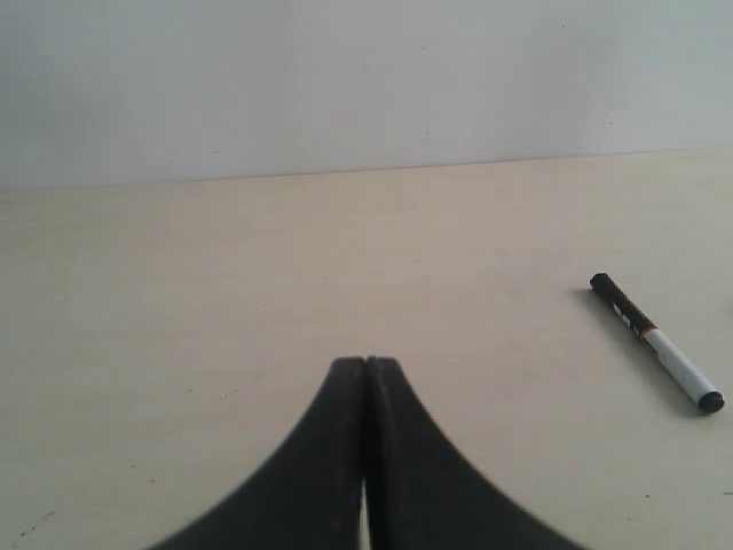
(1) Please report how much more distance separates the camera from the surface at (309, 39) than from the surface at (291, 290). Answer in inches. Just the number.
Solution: 4.7
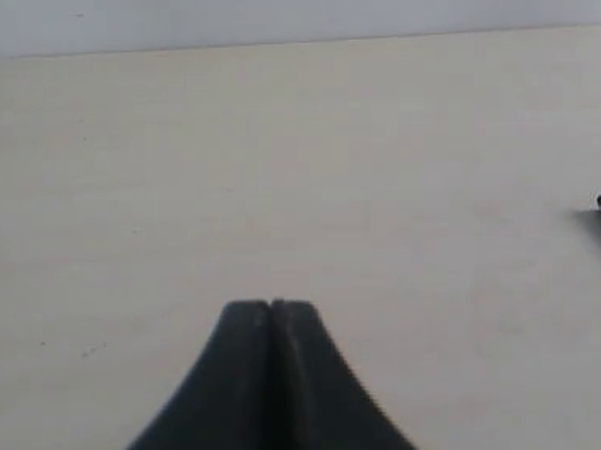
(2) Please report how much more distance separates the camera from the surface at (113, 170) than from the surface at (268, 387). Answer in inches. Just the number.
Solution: 16.1
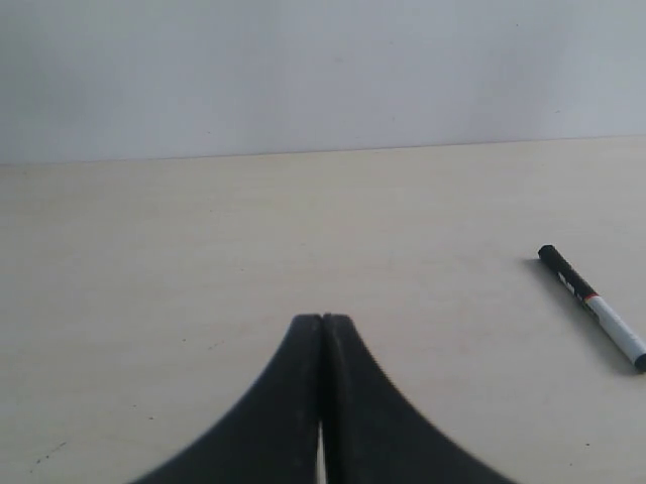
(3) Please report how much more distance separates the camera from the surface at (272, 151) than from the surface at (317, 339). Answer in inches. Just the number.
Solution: 22.9
